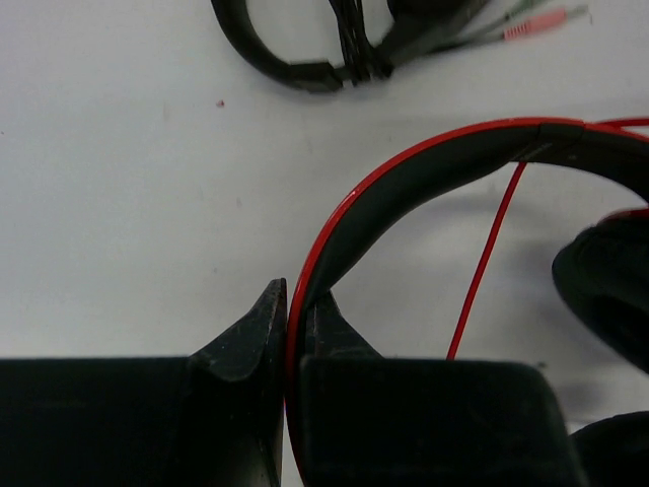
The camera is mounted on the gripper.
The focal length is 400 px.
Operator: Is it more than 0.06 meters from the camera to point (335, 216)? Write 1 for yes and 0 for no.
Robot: 1
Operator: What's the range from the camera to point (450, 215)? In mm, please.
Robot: 245
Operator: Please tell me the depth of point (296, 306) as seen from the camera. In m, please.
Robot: 0.115
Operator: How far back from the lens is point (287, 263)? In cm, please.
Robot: 27.3
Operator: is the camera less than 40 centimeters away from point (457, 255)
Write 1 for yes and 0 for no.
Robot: 1
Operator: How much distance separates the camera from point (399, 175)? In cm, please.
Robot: 12.3
